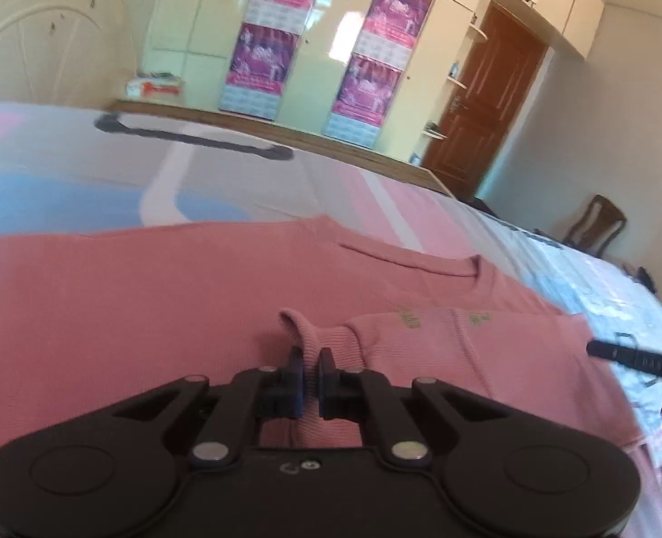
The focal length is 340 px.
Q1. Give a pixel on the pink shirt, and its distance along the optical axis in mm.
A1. <138, 307>, 157 mm

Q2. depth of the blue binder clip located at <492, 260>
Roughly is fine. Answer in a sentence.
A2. This photo doesn't show any blue binder clip.

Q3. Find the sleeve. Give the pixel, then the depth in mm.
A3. <306, 335>, 158 mm

